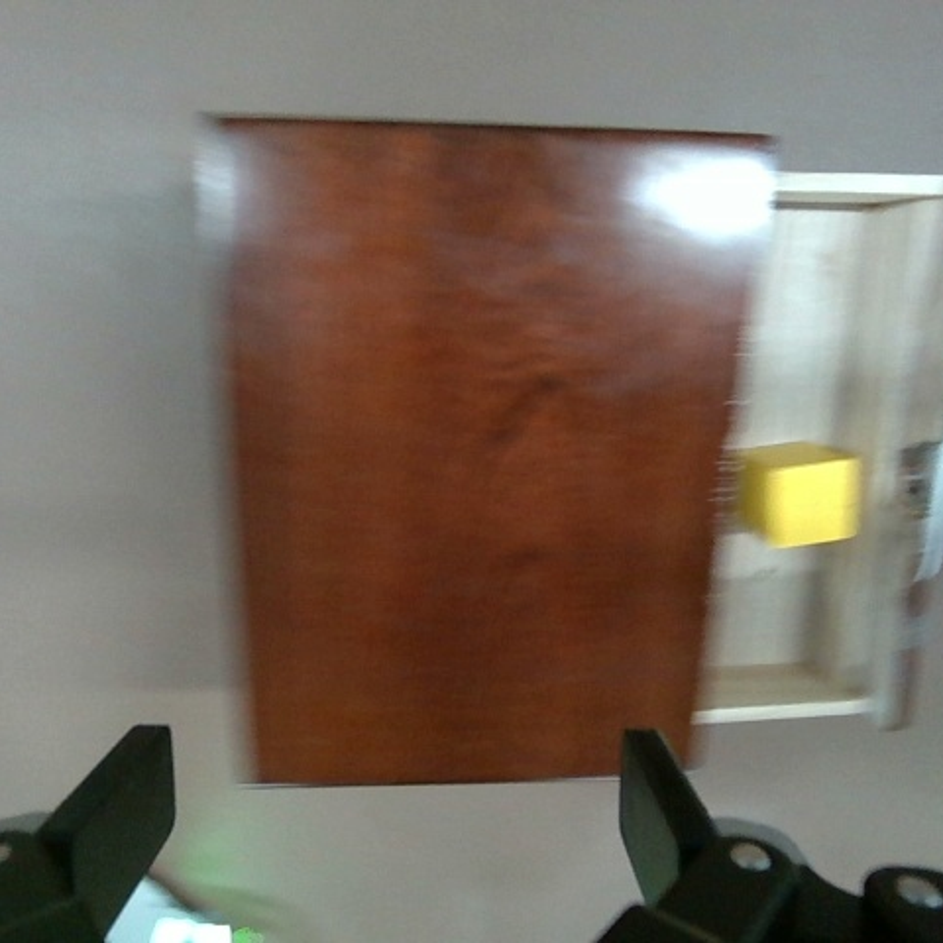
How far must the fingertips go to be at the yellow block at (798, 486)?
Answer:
About 35.4 centimetres.
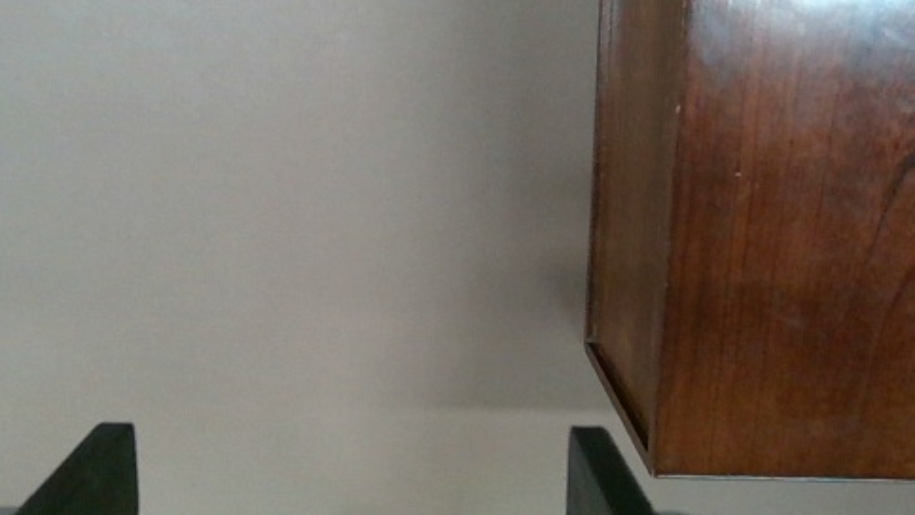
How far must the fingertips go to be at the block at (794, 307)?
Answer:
About 36.3 centimetres.
